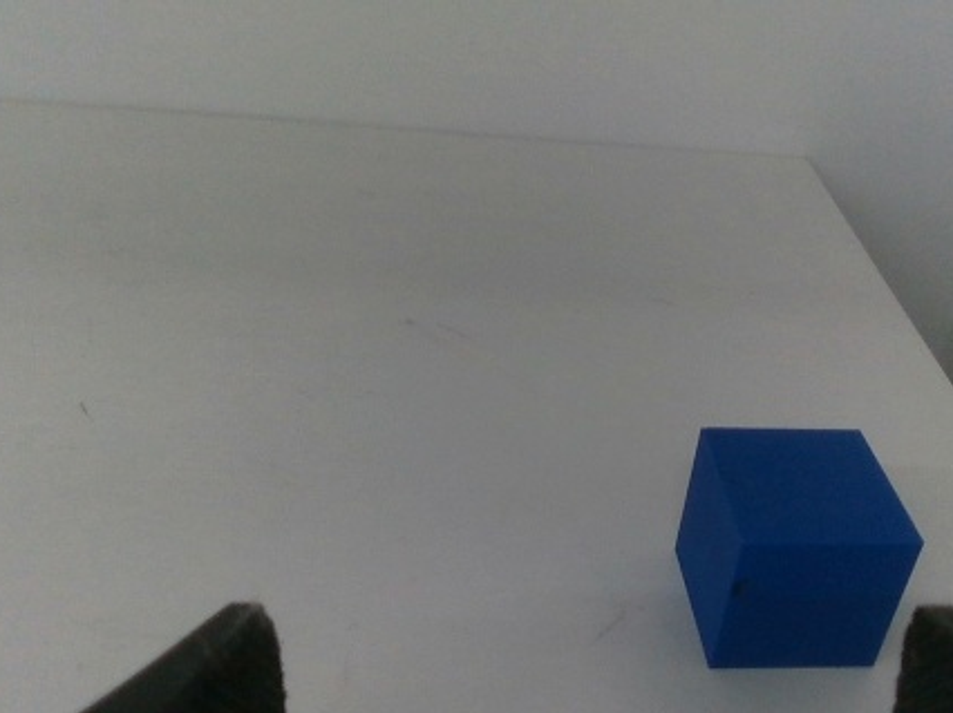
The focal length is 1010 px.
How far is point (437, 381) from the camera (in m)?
0.41
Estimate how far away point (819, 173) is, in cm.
64.9
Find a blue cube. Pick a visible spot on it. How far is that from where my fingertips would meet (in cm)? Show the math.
Where the fingertips would meet: pixel (598, 669), depth ~ 11.9 cm
Blue cube: pixel (793, 548), depth ~ 27.1 cm
Forward = object depth - fingertip depth = 27.1 - 11.9 = 15.2 cm
Right of the fingertips ~ 6.1 cm
Down from the fingertips ~ 0.8 cm
Total distance = sqrt(forward**2 + right**2 + down**2) = sqrt(15.2**2 + 6.1**2 + 0.8**2) = 16.4 cm
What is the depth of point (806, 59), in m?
0.60
